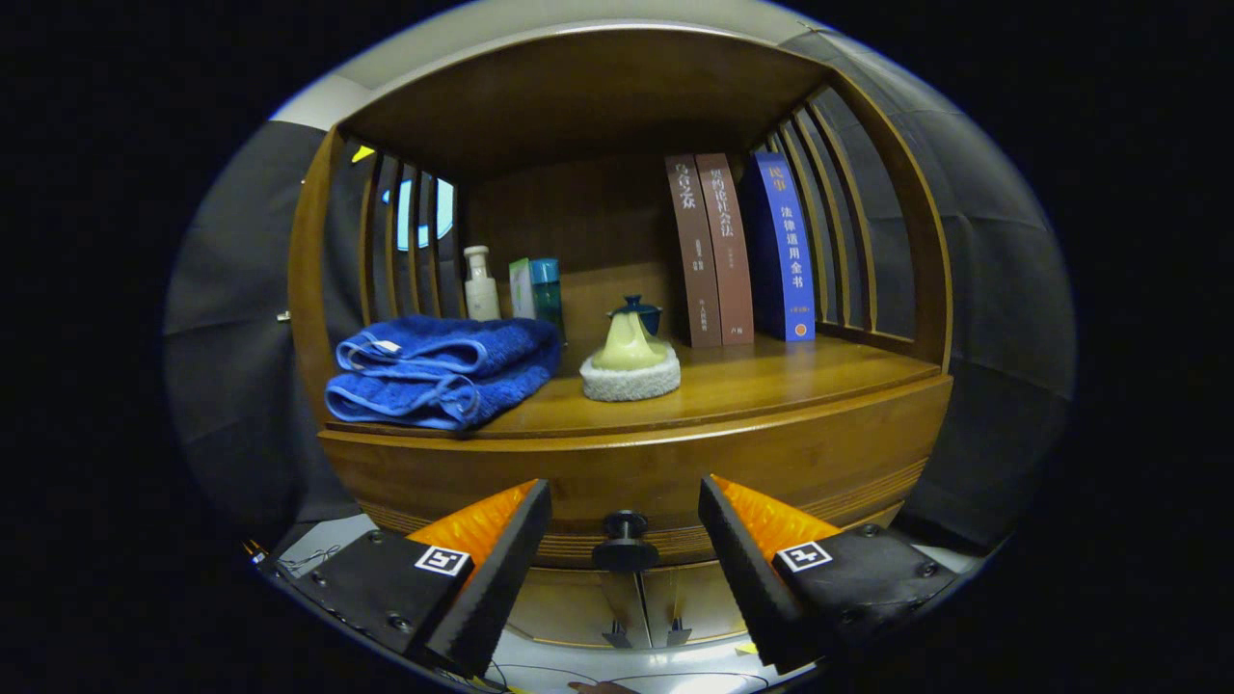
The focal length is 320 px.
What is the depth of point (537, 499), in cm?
11.7
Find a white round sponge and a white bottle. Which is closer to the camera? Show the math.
White round sponge: at (610, 384), depth ≈ 20.4 cm
White bottle: at (482, 285), depth ≈ 38.1 cm
Depths: 20.4 < 38.1
Answer: white round sponge
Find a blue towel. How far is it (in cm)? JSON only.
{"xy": [439, 372], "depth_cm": 18.3}
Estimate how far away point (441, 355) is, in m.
0.20
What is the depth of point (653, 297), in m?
0.49
